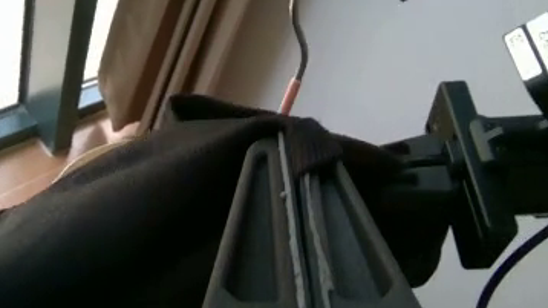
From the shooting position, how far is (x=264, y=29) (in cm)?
144.3

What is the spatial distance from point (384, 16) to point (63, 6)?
2.539 ft

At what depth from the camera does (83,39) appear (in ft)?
4.17

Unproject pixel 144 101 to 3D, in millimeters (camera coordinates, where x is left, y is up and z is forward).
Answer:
(411, 165, 1573)

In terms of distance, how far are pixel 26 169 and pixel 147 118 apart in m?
0.39

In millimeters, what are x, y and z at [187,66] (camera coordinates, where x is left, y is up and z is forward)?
(248, 248, 1423)

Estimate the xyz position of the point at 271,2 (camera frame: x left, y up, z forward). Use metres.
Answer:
(0.009, 0.416, 1.390)

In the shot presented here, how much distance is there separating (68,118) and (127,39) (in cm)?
30.3

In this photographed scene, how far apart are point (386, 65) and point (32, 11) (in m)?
0.93

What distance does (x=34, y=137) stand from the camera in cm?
154.9

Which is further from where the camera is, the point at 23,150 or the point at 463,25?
the point at 23,150

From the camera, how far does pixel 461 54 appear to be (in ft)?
3.73

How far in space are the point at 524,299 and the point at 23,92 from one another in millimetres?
1537

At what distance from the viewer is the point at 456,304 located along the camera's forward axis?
138.2 cm

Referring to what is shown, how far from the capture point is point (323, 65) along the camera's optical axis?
1.36 meters

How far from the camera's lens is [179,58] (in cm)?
139.8

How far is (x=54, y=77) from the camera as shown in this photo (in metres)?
1.36

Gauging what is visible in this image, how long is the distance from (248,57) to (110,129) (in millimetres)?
538

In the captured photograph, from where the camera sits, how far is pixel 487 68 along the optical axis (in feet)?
3.66

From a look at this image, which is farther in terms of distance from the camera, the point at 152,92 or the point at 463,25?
the point at 152,92
